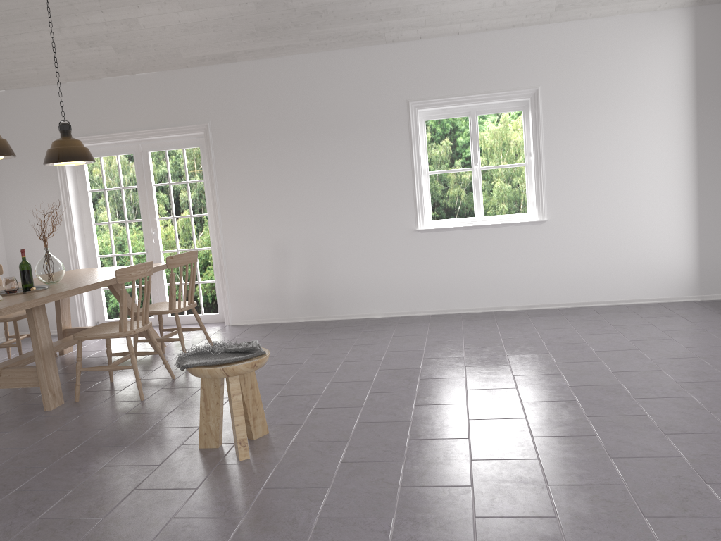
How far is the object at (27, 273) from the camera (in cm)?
462.4
